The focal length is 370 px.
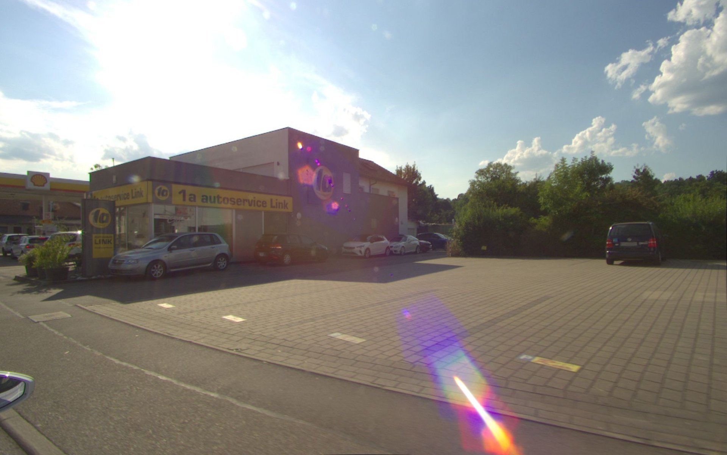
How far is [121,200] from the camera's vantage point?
50.8 ft

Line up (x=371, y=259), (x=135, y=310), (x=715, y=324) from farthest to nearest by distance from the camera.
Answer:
1. (x=371, y=259)
2. (x=135, y=310)
3. (x=715, y=324)

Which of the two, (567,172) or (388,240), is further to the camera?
(388,240)

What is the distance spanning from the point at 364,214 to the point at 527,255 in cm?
1077

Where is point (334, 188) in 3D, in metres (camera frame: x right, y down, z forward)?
(-1.80, -2.77, 23.13)

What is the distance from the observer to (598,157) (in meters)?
27.6

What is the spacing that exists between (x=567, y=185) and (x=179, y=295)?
19.8 metres

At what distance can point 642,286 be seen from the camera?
877cm

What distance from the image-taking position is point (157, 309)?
7387mm

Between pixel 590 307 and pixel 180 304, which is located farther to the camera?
pixel 180 304

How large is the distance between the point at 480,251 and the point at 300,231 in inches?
427

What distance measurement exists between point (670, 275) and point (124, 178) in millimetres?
20072

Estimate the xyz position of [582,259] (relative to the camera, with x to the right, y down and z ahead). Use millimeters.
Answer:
(11287, 1219, 19183)

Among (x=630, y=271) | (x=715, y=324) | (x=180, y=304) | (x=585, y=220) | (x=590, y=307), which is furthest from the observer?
(x=585, y=220)

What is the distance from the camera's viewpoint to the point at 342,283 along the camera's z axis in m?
11.1

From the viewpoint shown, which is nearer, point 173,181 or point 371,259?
point 173,181

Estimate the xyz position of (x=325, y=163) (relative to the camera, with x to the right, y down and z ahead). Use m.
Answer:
(-2.33, -4.17, 22.61)

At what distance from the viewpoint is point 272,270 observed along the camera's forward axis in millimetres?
15342

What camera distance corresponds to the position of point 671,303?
673 cm

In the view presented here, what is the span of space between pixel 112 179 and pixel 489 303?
55.3 ft

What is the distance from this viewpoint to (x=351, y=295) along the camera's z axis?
28.2ft

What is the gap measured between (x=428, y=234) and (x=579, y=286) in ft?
114

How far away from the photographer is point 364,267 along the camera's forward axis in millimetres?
16971
